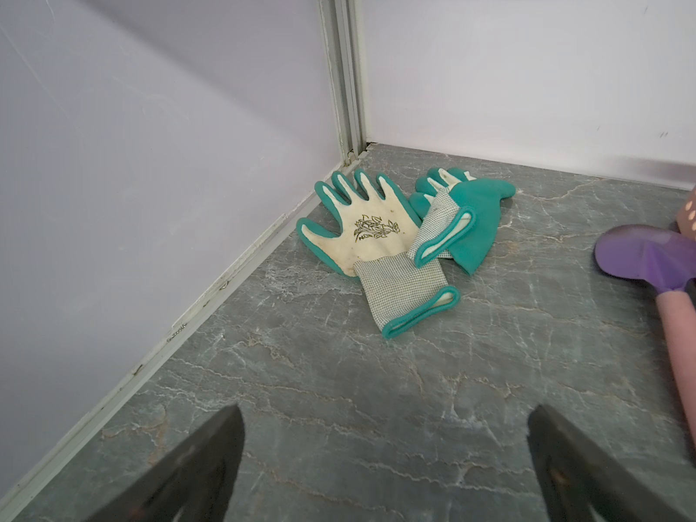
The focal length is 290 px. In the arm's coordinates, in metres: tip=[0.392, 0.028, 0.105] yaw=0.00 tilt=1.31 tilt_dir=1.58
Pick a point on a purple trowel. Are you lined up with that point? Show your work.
Purple trowel: pixel (644, 252)
Where the gripper would land if lowered straight down: (388, 497)
Gap right in the image ≈ 0.207 m
Gap up in the image ≈ 0.137 m
Image right, in the arm's axes = (cos(yaw), sin(yaw)) = (cos(0.00), sin(0.00)) = (1.000, 0.000)
Image up, in the arm's axes = (-sin(yaw), cos(yaw)) = (0.000, 1.000)
Move = gap right × image right + gap up × image up = 0.207 × (1.000, 0.000) + 0.137 × (0.000, 1.000) = (0.207, 0.137) m
Target = tip + move = (0.392, 0.028) + (0.207, 0.137) = (0.599, 0.165) m
Distance to move = √(0.207² + 0.137²) = 0.248 m
Lined up (within 0.02 m)? 0.248 ≥ 0.02, so no
